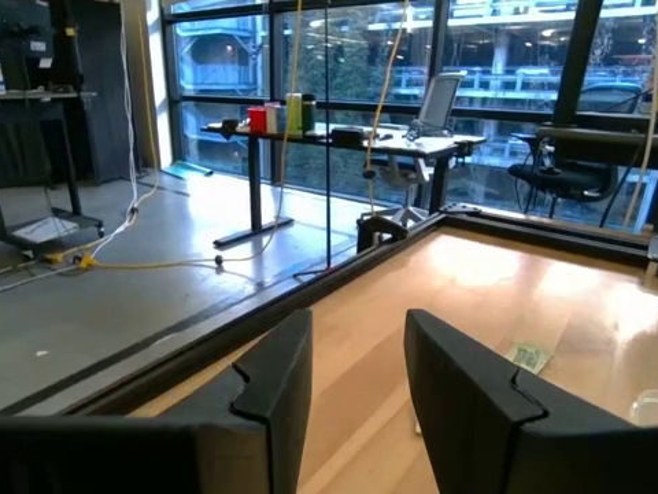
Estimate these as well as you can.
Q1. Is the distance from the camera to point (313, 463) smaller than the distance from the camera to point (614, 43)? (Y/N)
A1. Y.

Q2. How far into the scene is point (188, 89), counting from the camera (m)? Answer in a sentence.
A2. As far as I can tell, point (188, 89) is 3.55 m from the camera.

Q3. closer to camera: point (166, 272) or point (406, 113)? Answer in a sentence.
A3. Measured from the camera, the closer of point (166, 272) and point (406, 113) is point (166, 272).

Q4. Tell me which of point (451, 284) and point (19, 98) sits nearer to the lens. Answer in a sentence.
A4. Looking at point (451, 284) and point (19, 98), what sits nearer the lens is point (451, 284).

